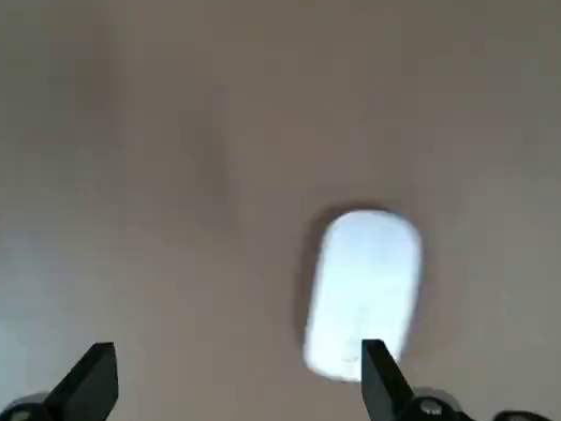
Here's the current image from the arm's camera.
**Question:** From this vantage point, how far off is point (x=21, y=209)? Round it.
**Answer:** 0.28m

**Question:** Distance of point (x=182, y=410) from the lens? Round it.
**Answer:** 0.30m

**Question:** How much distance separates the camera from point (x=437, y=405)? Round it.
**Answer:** 0.10m

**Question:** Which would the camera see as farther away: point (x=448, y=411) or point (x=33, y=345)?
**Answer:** point (x=33, y=345)

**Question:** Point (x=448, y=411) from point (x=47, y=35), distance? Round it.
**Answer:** 0.30m

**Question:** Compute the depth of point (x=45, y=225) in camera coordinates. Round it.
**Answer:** 0.28m

